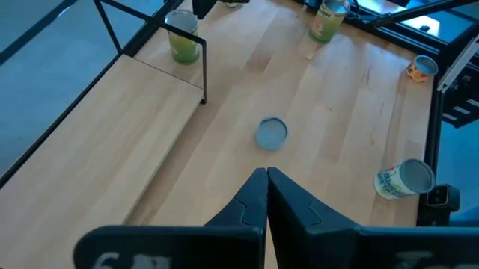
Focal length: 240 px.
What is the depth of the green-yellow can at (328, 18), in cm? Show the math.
True span ≈ 6.4 cm
Opposite edges: (317, 13), (340, 24)
Span in pixels = √((340 − 317)² + (24 − 13)²) = 25 px
Distance = focal length × true span ÷ span in pixels = 240 × 6.4 ÷ 25 = 61.4 cm
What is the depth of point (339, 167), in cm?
52.2
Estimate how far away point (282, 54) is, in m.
0.630
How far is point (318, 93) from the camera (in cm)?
59.2
